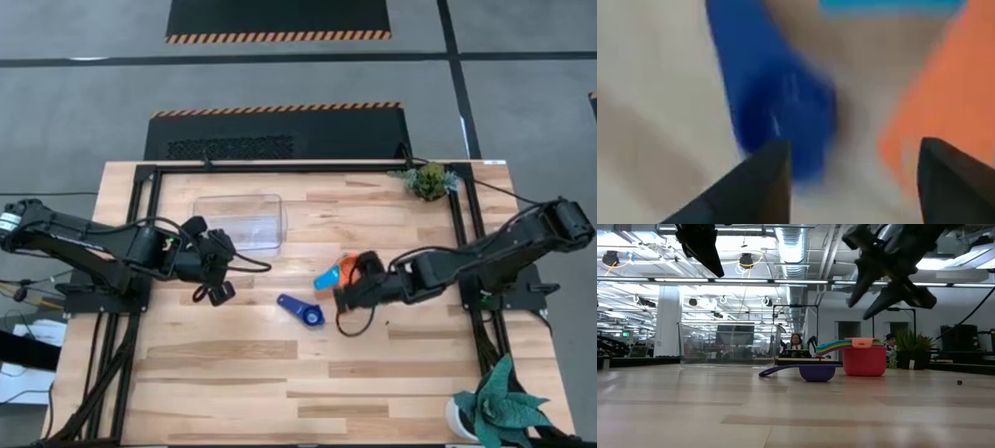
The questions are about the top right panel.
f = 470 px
camera proximity point column 602, row 185 vs point column 763, row 189 - point column 763, row 189
sensor-to-point column 794, row 131 distance - 9.1 inches
point column 650, row 191 vs point column 739, row 90 depth delta - 2.6 inches
point column 747, row 153 depth estimate - 9.2 inches
